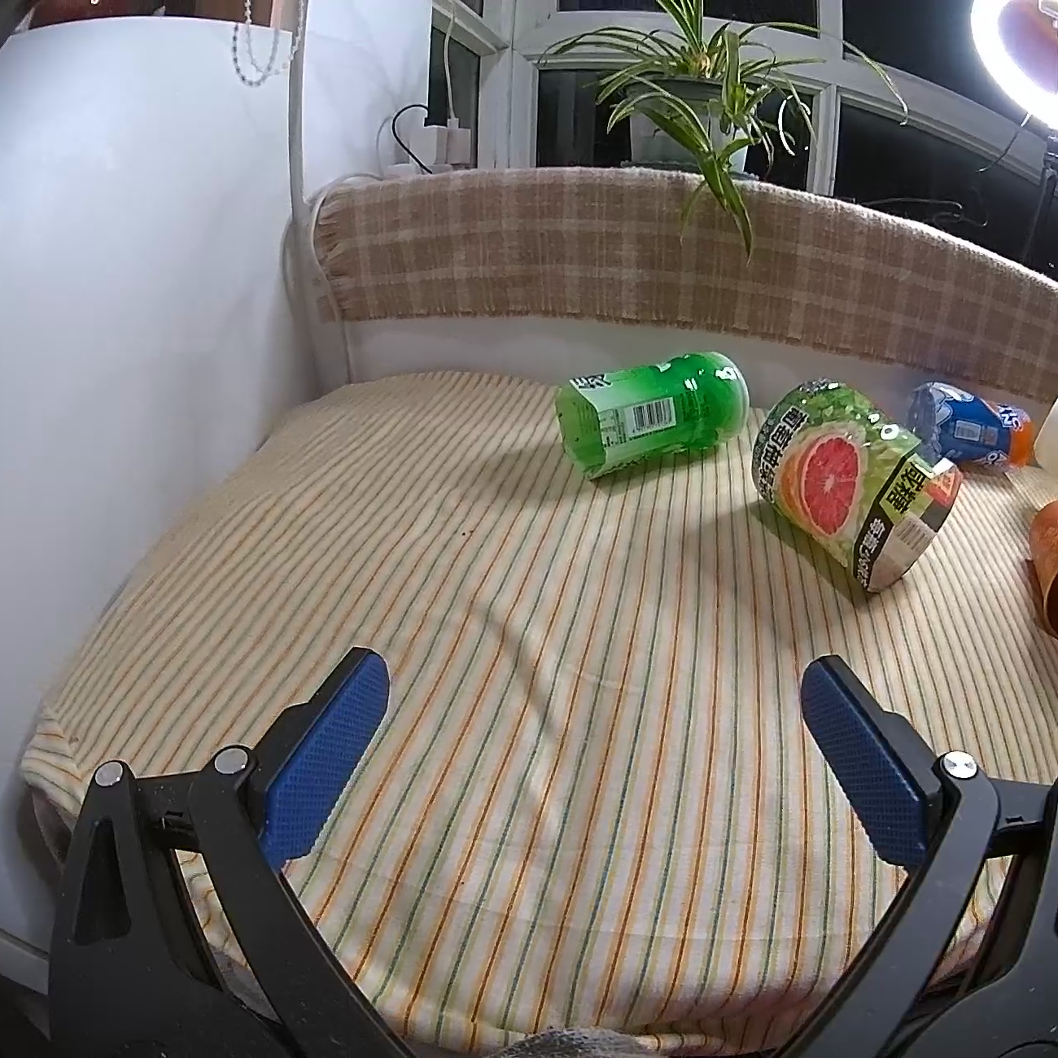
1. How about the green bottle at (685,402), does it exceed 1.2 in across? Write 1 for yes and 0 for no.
1
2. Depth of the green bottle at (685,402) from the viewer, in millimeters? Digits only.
303
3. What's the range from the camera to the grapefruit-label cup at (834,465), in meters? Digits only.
0.223
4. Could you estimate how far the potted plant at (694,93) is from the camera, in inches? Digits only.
14.2
